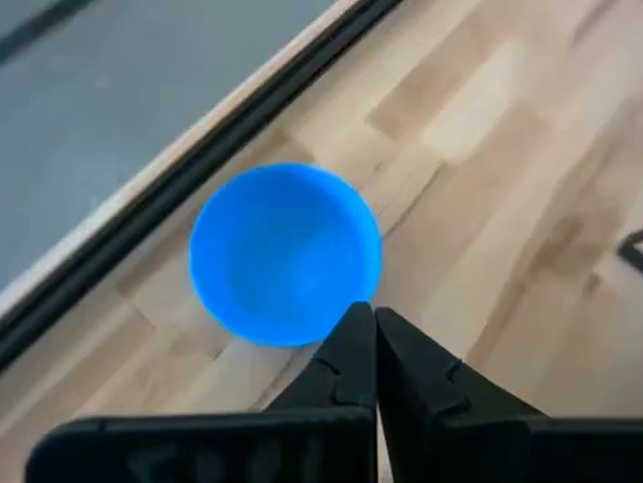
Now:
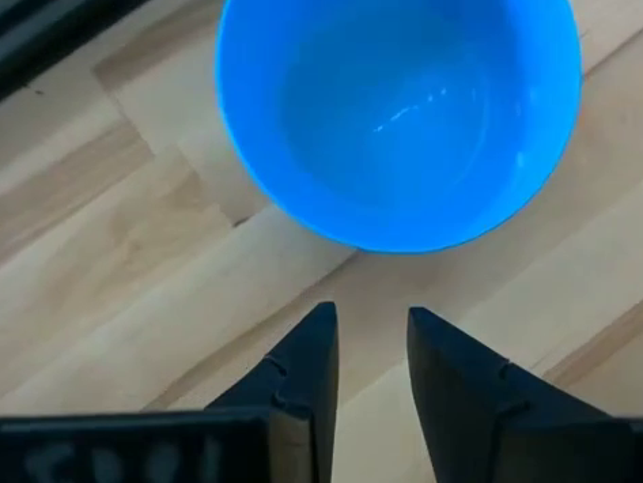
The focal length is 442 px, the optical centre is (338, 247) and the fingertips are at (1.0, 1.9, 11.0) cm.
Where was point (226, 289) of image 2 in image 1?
[215, 400]
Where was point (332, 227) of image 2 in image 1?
[277, 339]
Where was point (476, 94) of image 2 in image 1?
[332, 246]
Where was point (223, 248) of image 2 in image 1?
[209, 375]
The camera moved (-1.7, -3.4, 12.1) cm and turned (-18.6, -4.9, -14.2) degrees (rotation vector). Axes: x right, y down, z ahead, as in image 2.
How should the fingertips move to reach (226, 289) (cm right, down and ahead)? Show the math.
In image 1: (215, 400)
Lens distortion: small
Corrected for the turn = (215, 400) rotated by (18.6, 4.9, 14.2) degrees = (245, 223)
Parallax in y = 223 − 289 = -66 px
Pixels from centre = 223 − 247 = -24 px
Depth = (focal length × move down − pixels from centre × move ahead) ÷ parallax = (442 × (-3.4) − (-24) × 12.1) ÷ (-66) = (-1502.8 − (-290.4)) ÷ (-66) = -1212.4 ÷ (-66) = 18.4 cm
Right of the camera = (x − centre x) × depth ÷ focal length = (226 − 338) × 18.4 ÷ 442 = -4.7 cm
Down from the camera = (y − centre y) × depth ÷ focal length = (289 − 247) × 18.4 ÷ 442 = 1.7 cm
From the fingertips = (right, down, depth) − fingertips = (-4.7, 1.7, 18.4) − (1.0, 1.9, 11.0) = (-5.7, -0.2, 7.4) cm
Would closing now pinch that exact spot? no
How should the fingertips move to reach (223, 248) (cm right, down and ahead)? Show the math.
In image 1: (209, 375)
Lens distortion: small
Corrected for the turn = (209, 375) rotated by (18.6, 4.9, 14.2) degrees = (243, 199)
Parallax in y = 199 − 248 = -49 px
Pixels from centre = 199 − 247 = -48 px
Depth = (focal length × move down − pixels from centre × move ahead) ÷ parallax = (442 × (-3.4) − (-48) × 12.1) ÷ (-49) = (-1502.8 − (-580.8)) ÷ (-49) = -922 ÷ (-49) = 18.8 cm
Right of the camera = (x − centre x) × depth ÷ focal length = (223 − 338) × 18.8 ÷ 442 = -4.9 cm
Down from the camera = (y − centre y) × depth ÷ focal length = (248 − 247) × 18.8 ÷ 442 = 0.0 cm
From the fingertips = (right, down, depth) − fingertips = (-4.9, 0.0, 18.8) − (1.0, 1.9, 11.0) = (-5.9, -1.9, 7.8) cm
Would closing now pinch that exact spot? no
